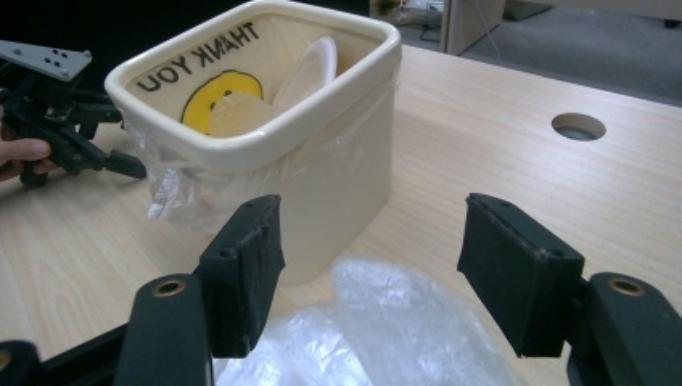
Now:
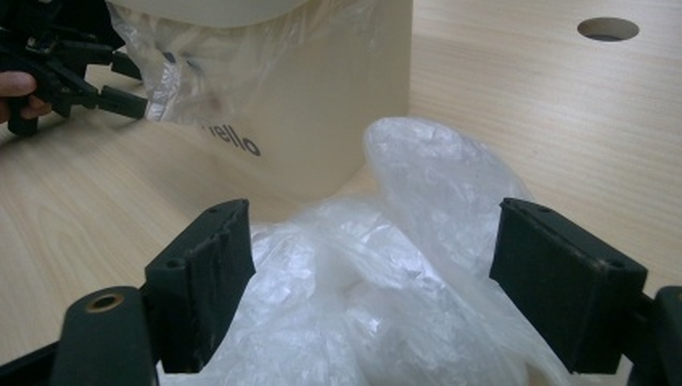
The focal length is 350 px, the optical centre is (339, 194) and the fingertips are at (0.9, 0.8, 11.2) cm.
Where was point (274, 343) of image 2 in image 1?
out of view
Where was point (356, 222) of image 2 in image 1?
[320, 343]
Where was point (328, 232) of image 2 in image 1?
[295, 355]
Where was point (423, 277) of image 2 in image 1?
out of view
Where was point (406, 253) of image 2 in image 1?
[358, 382]
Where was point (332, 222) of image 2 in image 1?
[299, 344]
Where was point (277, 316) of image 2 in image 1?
out of view
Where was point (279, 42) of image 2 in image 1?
[264, 180]
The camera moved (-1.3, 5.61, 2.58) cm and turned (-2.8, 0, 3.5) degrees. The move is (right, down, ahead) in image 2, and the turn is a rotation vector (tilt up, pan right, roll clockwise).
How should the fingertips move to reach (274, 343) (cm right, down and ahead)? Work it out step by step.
Same point in image 1: out of view, so can't triangulate
Estimated depth ≈ 12.1 cm
Right of the camera = (x - centre x) · depth / focal length = (274 - 339) · 12.1 / 350 = -2.2 cm
Down from the camera = (y - centre y) · depth / focal length = (343 - 194) · 12.1 / 350 = 5.2 cm
From the fingertips = (right, down, depth) - fingertips = (-2.2, 5.2, 12.1) - (0.9, 0.8, 11.2) = (-3.1, 4.4, 0.9) cm
Would closing now pinch that exact spot? no
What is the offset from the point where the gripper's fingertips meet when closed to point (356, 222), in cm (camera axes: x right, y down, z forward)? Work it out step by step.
Same point in image 1: (320, 343)
Lens distortion: small
Corrected for the turn = (320, 343) rotated by (2.8, 0, -3.5) degrees = (329, 324)
Parallax in y = 324 - 222 = 102 px
Pixels from centre = 324 - 194 = 130 px
Depth = (focal length · move down - pixels from centre · move ahead) / parallax = (350 · 5.61 - 130 · 2.58) / 102 = (1963.5 - 335.4) / 102 = 1628.1 / 102 = 16.0 cm
Right of the camera = (x - centre x) · depth / focal length = (356 - 339) · 16.0 / 350 = 0.8 cm
Down from the camera = (y - centre y) · depth / focal length = (222 - 194) · 16.0 / 350 = 1.3 cm
From the fingertips = (right, down, depth) - fingertips = (0.8, 1.3, 16.0) - (0.9, 0.8, 11.2) = (-0.1, 0.5, 4.8) cm
Would closing now pinch that exact spot? no
